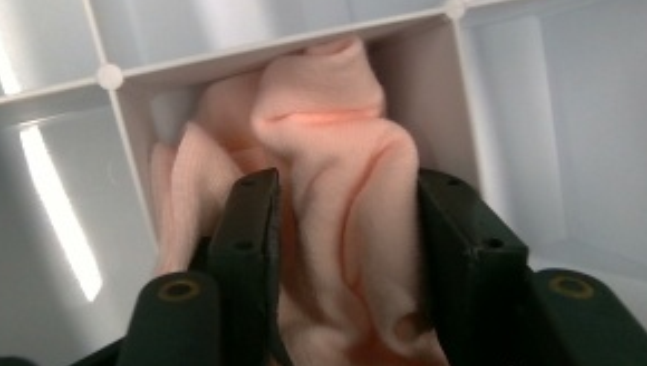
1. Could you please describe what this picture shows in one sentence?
A black two-fingered gripper is positioned around a crumpled, peach-pink piece of fabric in one compartment of a pale, divided container.
2. Please report the distance between the lens and the pink cloth at pixel (335, 242). [cm]
8.3
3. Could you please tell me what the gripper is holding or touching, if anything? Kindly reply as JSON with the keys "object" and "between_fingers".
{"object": "peach-pink fabric", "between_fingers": true}
4. Roughly how much farther back than pixel (324, 186) is pixel (514, 179), in cm?
6.9
5. Which is further into the scene, pixel (603, 210) or pixel (342, 277)?
pixel (603, 210)
6. Report the depth value at pixel (373, 235). [cm]
8.0
